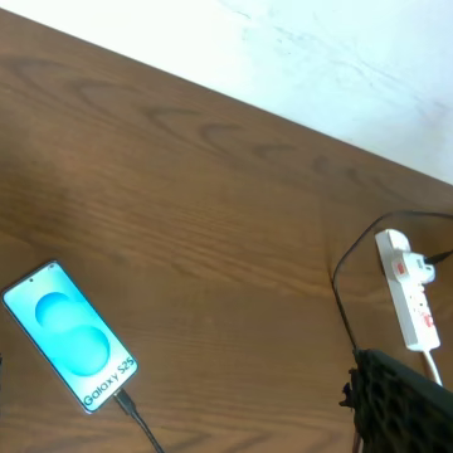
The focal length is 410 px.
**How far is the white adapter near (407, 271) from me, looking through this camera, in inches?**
25.5in

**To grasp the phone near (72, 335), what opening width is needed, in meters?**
0.066m

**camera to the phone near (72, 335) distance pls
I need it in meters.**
0.408m

